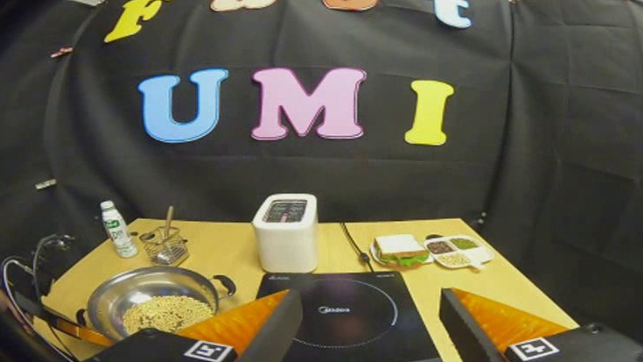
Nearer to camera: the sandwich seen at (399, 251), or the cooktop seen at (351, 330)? the cooktop
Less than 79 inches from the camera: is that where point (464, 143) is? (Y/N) Y
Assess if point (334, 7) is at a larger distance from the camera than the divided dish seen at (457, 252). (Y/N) Y
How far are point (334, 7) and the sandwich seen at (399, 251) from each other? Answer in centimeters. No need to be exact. 96 centimeters
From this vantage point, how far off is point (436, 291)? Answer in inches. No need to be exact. 18 inches
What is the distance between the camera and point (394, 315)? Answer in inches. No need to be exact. 15 inches
